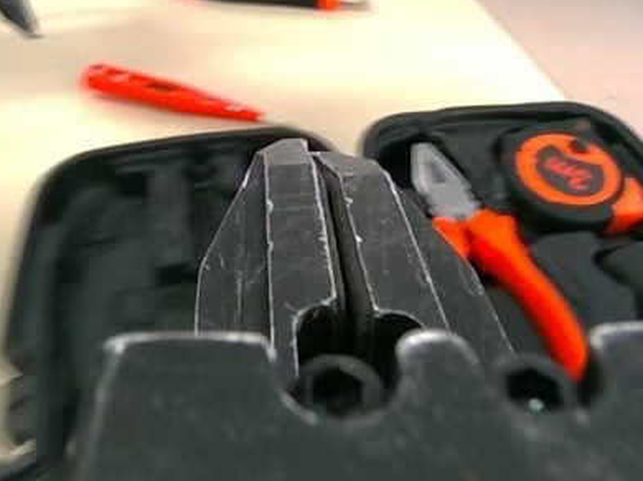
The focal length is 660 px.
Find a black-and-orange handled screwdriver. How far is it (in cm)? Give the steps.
Pixel: (483, 234)
Endpoints: (485, 272), (522, 239)
Size in pixels = sqrt((522 - 485)**2 + (272 - 239)**2) = 50 px
Real size ~ 2.1 cm
Depth = focal length * real size / size in pixels = 660 * 2.1 / 50 = 27.7 cm
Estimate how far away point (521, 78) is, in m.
0.389
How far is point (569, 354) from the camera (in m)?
0.232
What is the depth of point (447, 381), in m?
0.049
